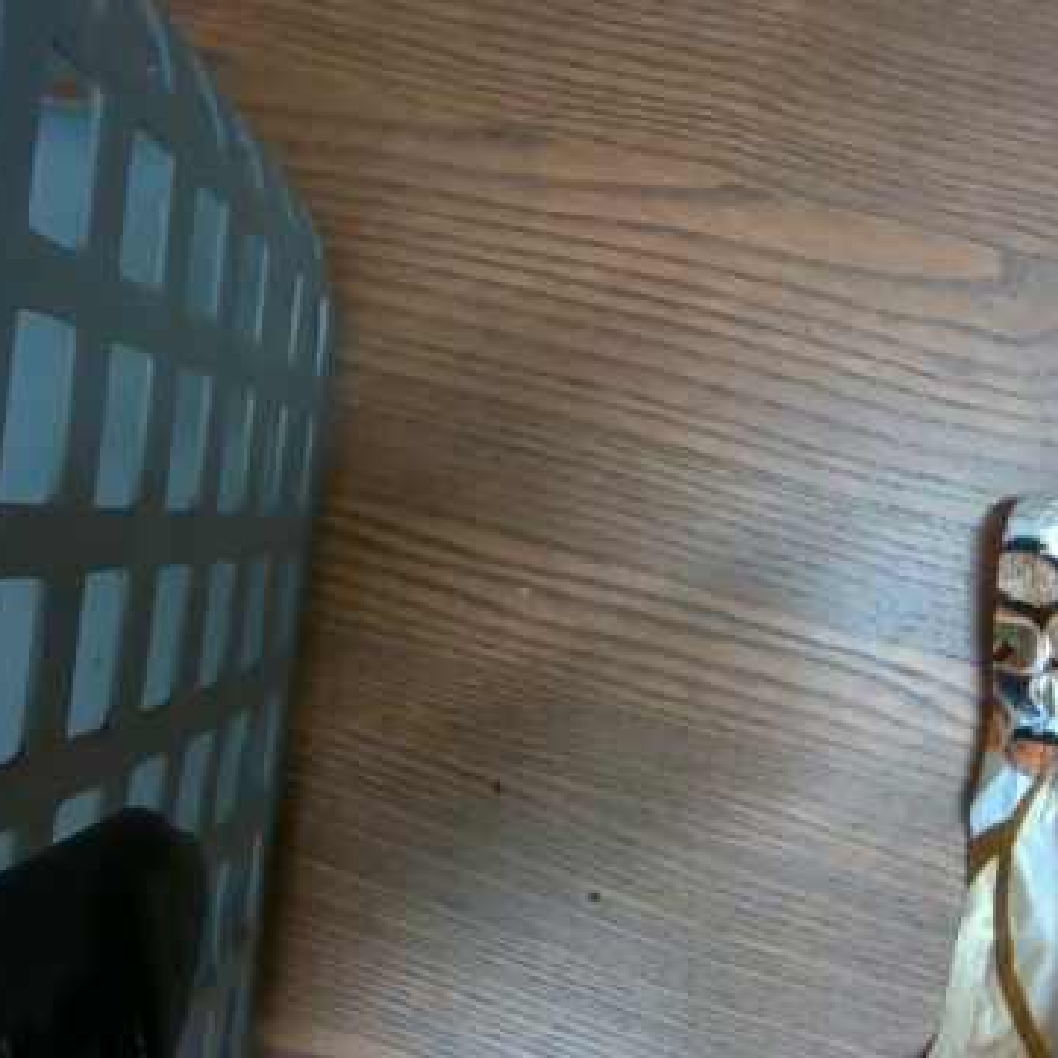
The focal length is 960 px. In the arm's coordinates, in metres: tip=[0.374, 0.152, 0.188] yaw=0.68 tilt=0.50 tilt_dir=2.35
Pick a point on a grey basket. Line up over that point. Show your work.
Grey basket: pixel (16, 310)
Where the gripper would land: (675, 667)
Offset right in the picture: about -0.084 m
Offset up in the picture: about 0.064 m
Picture right, in the arm's axes = (cos(yaw), sin(yaw)) = (cos(0.68), sin(0.68)) = (0.778, 0.629)
Picture up, in the arm's axes = (-sin(yaw), cos(yaw)) = (-0.629, 0.778)
Move = offset right * picture right + offset up * picture up = -0.084 * (0.778, 0.629) + 0.064 * (-0.629, 0.778) = (-0.106, -0.003) m
New position = tip + move = (0.374, 0.152) + (-0.106, -0.003) = (0.268, 0.149) m
Distance to move = sqrt((-0.106)^2 + (-0.003)^2) = 0.106 m
Already lined up (within 0.02 m)? 0.106 >= 0.02, so no
